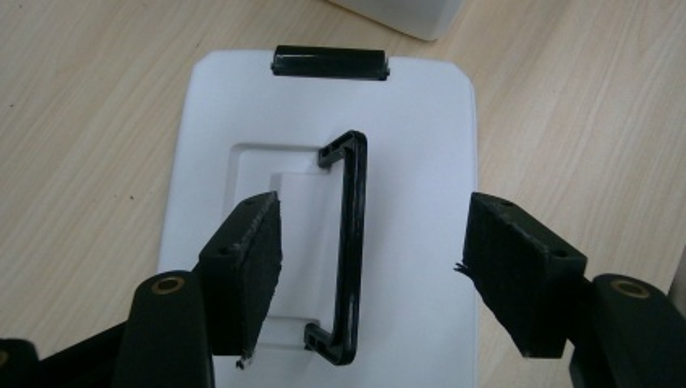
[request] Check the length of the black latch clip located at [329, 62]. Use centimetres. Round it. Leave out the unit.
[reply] 7
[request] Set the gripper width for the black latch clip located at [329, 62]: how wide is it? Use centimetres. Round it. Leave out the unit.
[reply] 2
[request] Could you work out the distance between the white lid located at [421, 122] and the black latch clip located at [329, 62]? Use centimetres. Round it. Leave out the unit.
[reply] 6
